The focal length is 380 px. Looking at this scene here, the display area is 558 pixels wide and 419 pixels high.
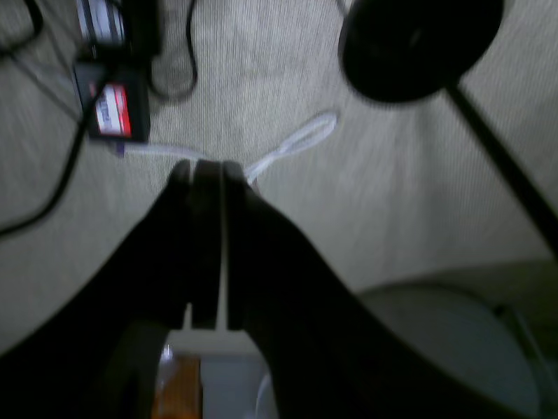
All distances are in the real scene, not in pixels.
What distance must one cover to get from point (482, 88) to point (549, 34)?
0.099m

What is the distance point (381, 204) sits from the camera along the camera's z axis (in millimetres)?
818

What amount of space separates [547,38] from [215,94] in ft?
1.557

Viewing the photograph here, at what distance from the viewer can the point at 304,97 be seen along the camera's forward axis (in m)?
0.617

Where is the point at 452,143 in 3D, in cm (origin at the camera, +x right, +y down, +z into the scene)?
(29.4, -11.2, 73.1)

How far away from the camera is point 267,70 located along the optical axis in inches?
22.65

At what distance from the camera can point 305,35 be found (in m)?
0.548

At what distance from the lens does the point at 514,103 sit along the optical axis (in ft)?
2.254

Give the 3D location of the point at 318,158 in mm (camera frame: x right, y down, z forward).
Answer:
(66, -90, 711)

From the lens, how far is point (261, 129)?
64.8 centimetres

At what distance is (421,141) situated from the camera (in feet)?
2.354

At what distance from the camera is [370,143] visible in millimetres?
704

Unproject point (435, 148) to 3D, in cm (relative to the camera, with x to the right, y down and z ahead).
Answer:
(26.8, -10.5, 73.3)

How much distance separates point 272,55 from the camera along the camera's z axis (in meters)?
0.561
